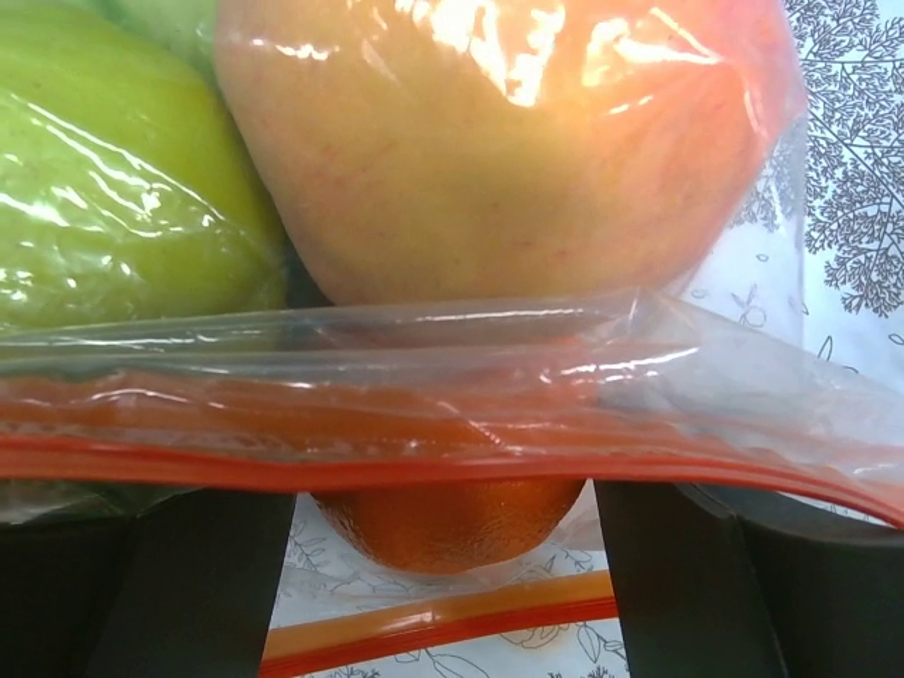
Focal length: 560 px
**Fingertips: closer than 3.5 centimeters to the lime-green apple @ (139, 215)?
(a) No
(b) Yes**
(a) No

